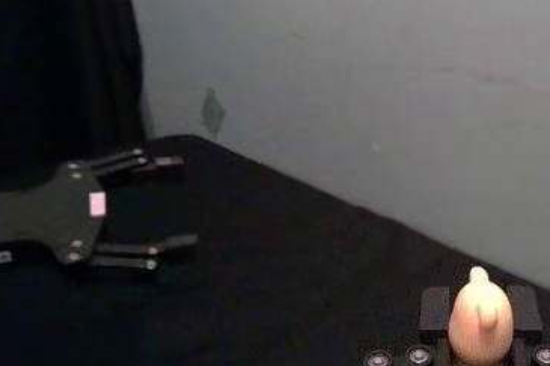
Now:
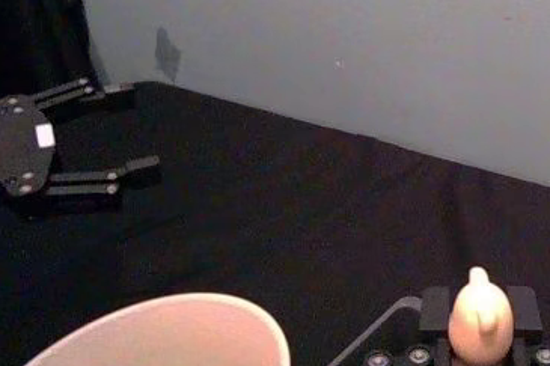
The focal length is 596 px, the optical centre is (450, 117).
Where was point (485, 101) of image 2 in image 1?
[515, 205]
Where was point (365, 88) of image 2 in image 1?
[399, 174]
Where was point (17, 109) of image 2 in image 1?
[76, 174]
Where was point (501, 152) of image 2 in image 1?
[525, 256]
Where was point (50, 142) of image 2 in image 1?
[101, 211]
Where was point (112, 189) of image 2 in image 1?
[151, 264]
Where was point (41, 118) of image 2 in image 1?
[96, 185]
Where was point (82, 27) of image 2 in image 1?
[136, 78]
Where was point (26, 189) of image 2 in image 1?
[73, 257]
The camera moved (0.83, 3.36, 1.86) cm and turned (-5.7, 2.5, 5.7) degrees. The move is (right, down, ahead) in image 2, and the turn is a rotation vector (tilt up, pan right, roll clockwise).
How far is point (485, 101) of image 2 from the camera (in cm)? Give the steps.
Match in image 1: (515, 205)
Lens distortion: small
With the camera's turn undone = (515, 205) rotated by (5.7, -2.5, -5.7) degrees = (494, 139)
Shift in y = 139 − 101 = 38 px
Pixels from centre = 139 − 117 = 22 px
Depth = (focal length × move down − pixels from centre × move ahead) ÷ shift = (596 × 3.36 − 22 × 1.86) ÷ 38 = (2002.56 − 40.92) ÷ 38 = 1961.64 ÷ 38 = 51.6 cm
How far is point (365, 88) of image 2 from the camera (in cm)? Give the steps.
Match in image 1: (399, 174)
Lens distortion: small
With the camera's turn undone = (399, 174) rotated by (5.7, -2.5, -5.7) degrees = (376, 121)
Shift in y = 121 − 88 = 33 px
Pixels from centre = 121 − 117 = 4 px
Depth = (focal length × move down − pixels from centre × move ahead) ÷ shift = (596 × 3.36 − 4 × 1.86) ÷ 33 = (2002.56 − 7.44) ÷ 33 = 1995.12 ÷ 33 = 60.5 cm
